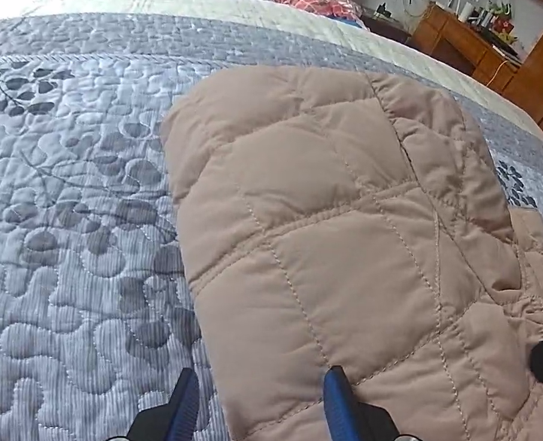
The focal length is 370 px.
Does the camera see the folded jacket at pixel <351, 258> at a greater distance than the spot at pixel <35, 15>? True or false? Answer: False
